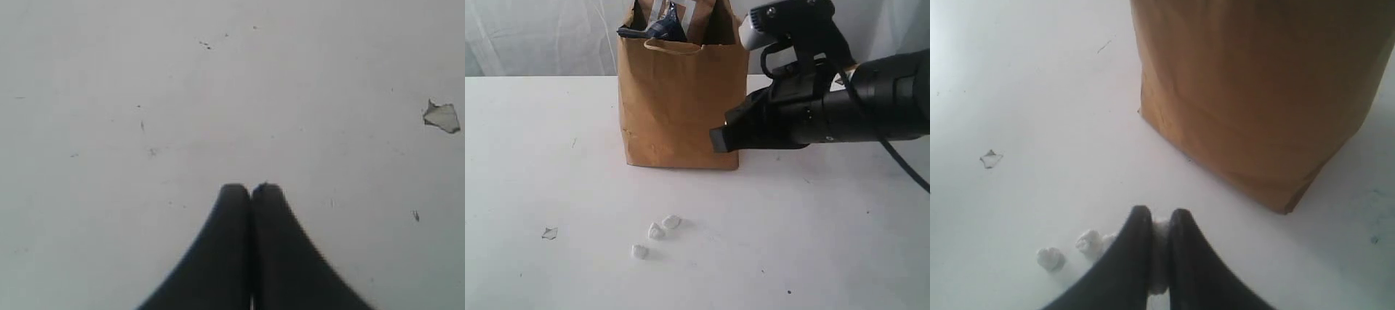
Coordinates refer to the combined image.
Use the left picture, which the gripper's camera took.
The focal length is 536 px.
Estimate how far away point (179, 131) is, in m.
0.264
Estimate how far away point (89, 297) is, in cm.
20.5
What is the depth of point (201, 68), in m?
0.295
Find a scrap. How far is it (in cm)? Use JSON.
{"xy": [441, 115], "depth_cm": 29.8}
